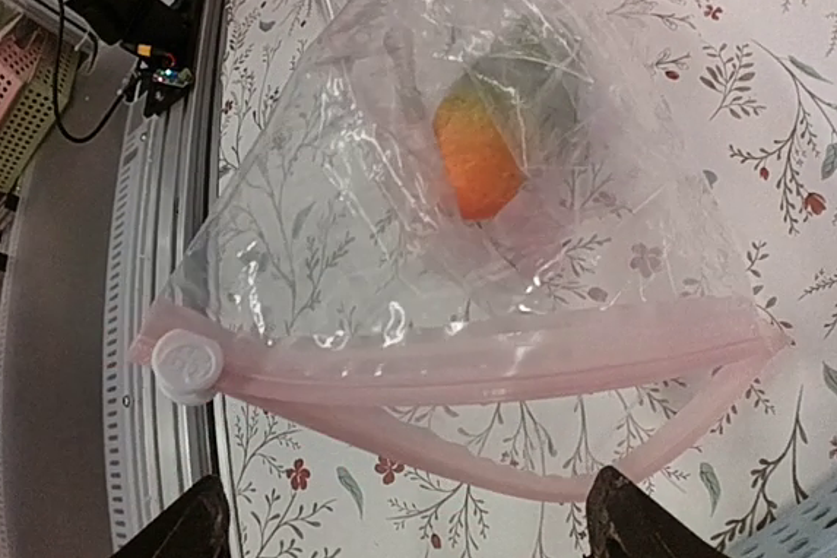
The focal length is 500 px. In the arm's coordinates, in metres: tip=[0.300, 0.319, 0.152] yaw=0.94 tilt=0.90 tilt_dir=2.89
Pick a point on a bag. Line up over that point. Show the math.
Bag: pixel (468, 215)
Spot straight below the gripper: (537, 458)
Error right in the image ≈ -0.019 m
Error up in the image ≈ 0.118 m
Image right, in the arm's axes = (cos(yaw), sin(yaw)) = (cos(0.94), sin(0.94)) = (0.590, 0.808)
Image up, in the arm's axes = (-sin(yaw), cos(yaw)) = (-0.808, 0.590)
Move = error right * image right + error up * image up = -0.019 * (0.590, 0.808) + 0.118 * (-0.808, 0.590) = (-0.107, 0.054) m
New position = tip + move = (0.300, 0.319) + (-0.107, 0.054) = (0.193, 0.373) m
Distance to move = sqrt((-0.107)^2 + 0.054^2) = 0.120 m
Already lined up (within 0.02 m)? 0.120 >= 0.02, so no
